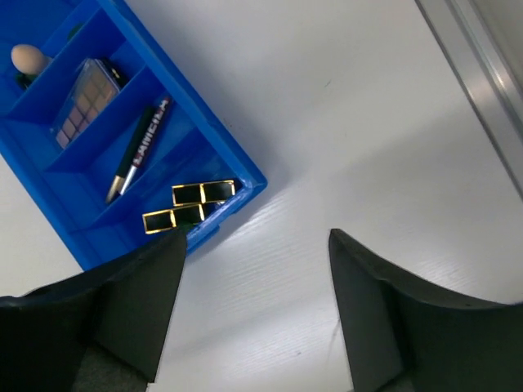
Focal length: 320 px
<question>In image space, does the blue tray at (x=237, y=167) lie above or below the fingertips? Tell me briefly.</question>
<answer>In the image, the blue tray at (x=237, y=167) is above the fingertips.</answer>
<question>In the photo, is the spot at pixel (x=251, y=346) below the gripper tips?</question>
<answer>Yes.</answer>
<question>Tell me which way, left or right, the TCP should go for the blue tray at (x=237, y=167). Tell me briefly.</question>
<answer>Looks like left.</answer>
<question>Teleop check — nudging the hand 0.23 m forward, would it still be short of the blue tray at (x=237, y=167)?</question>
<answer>No.</answer>
